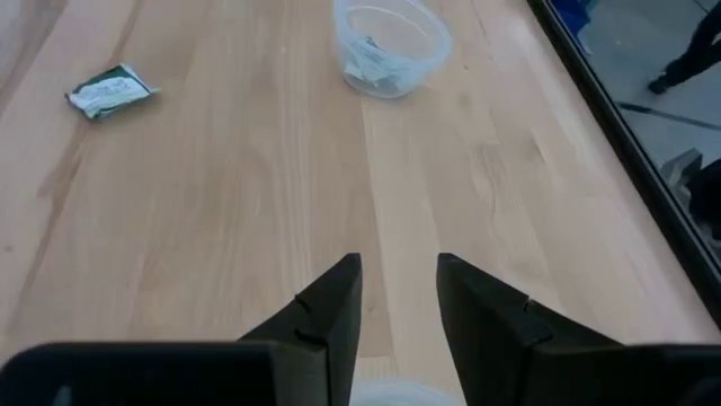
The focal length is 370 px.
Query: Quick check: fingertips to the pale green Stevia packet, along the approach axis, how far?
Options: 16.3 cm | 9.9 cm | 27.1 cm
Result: 16.3 cm
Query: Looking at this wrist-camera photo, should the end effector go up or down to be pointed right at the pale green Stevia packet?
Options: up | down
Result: up
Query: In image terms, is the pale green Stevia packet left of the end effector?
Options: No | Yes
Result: Yes
